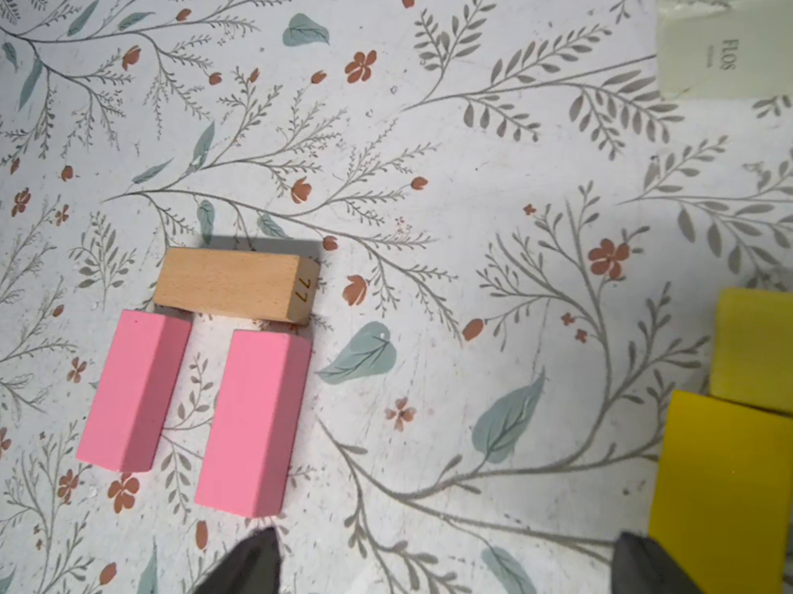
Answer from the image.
Moving sideways, through which edge could the pink block at column 244, row 474 leave the frame after the shorter trip: left or right?
Left
To get the pink block at column 244, row 474 more centred, should the arm rotate the camera a bit left?
Yes
